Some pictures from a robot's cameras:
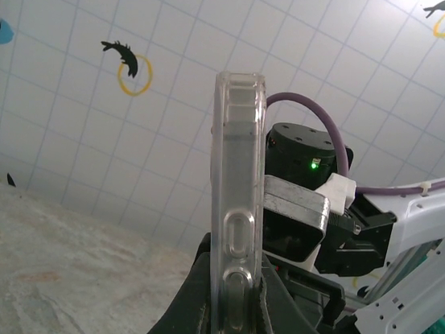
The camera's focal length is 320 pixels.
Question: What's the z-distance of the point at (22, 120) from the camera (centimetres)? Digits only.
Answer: 65.0

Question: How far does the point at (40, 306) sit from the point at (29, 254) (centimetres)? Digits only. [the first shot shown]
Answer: 10.2

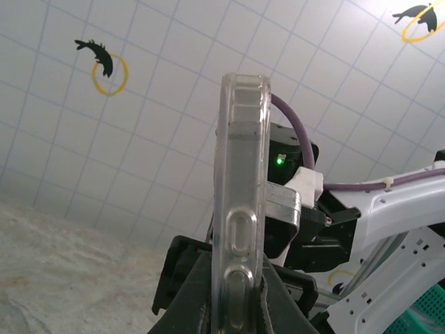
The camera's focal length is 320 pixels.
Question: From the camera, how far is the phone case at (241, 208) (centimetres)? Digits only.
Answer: 7.4

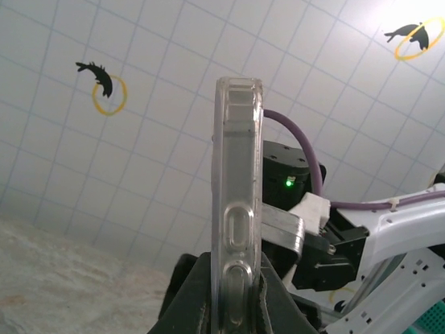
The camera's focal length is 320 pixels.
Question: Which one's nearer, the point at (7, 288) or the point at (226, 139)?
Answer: point at (226, 139)

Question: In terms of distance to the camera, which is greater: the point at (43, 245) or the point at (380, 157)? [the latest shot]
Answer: point at (380, 157)

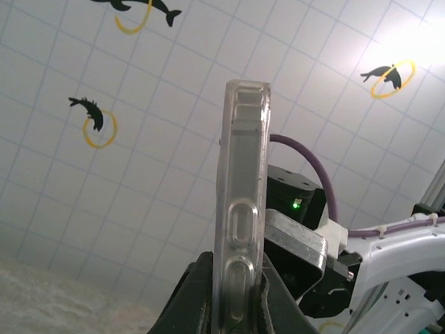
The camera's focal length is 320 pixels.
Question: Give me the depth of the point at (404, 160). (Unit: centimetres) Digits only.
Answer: 73.0

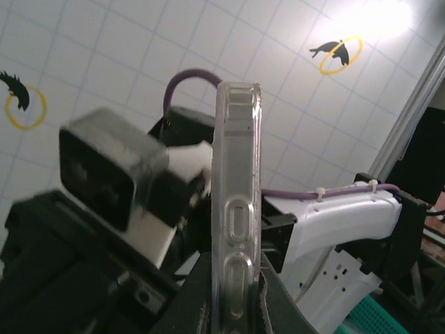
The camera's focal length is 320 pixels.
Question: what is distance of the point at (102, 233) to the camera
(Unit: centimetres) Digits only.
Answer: 16.8

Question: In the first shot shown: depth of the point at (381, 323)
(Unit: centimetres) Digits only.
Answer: 42.4

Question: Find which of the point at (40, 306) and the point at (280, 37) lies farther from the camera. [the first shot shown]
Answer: point at (280, 37)

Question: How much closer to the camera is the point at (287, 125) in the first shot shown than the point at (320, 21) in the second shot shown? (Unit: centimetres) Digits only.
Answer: 32.7

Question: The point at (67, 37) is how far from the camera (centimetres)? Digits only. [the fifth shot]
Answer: 55.6

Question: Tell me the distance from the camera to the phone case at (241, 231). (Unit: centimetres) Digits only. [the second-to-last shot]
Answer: 7.6

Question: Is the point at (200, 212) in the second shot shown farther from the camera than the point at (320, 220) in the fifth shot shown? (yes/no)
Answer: Yes

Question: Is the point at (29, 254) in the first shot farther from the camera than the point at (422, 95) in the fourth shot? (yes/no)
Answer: No

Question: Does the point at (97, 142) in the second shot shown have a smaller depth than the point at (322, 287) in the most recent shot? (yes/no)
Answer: No

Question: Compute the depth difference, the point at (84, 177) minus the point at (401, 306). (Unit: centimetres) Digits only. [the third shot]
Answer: 26.3

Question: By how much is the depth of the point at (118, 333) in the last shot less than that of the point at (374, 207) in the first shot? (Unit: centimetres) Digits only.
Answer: 15.7

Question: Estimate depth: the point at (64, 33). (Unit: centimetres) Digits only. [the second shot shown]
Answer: 57.7

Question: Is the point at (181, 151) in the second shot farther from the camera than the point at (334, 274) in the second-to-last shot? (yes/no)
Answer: Yes

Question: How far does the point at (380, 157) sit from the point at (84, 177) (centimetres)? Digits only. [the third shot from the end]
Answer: 65.9

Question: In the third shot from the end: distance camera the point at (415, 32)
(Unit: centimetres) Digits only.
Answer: 62.5

